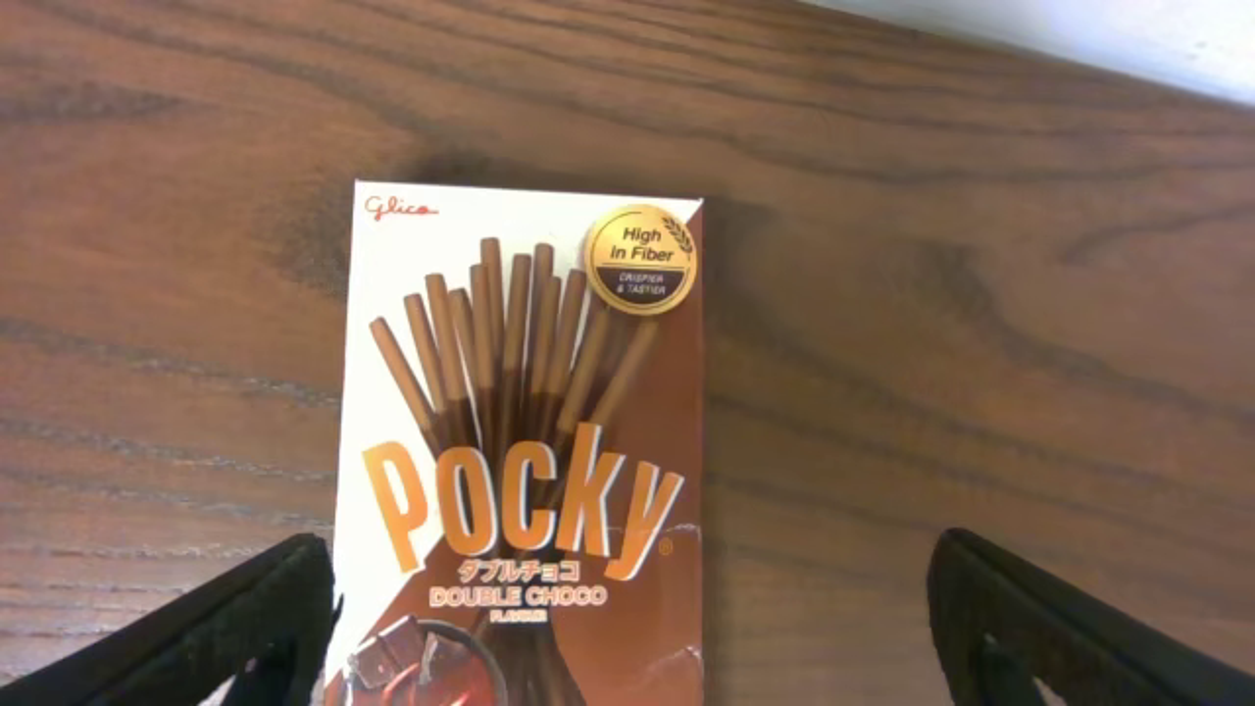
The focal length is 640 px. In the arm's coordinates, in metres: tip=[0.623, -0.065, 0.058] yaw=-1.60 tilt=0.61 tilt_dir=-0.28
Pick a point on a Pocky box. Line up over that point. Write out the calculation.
Pocky box: at (522, 471)
Spot straight below the gripper: (590, 547)
Gap right in the picture ≈ -0.014 m
Gap up in the picture ≈ 0.016 m
Picture right, in the arm's axes = (cos(yaw), sin(yaw)) = (cos(-1.60), sin(-1.60)) = (-0.029, -1.000)
Picture up, in the arm's axes = (-sin(yaw), cos(yaw)) = (1.000, -0.029)
Move = gap right * picture right + gap up * picture up = -0.014 * (-0.029, -1.000) + 0.016 * (1.000, -0.029) = (0.016, 0.014) m
Target = tip + move = (0.623, -0.065) + (0.016, 0.014) = (0.639, -0.051) m
Length of the move = sqrt(0.016^2 + 0.014^2) = 0.021 m
Lined up before moving (within 0.02 m)? 0.021 >= 0.02, so no
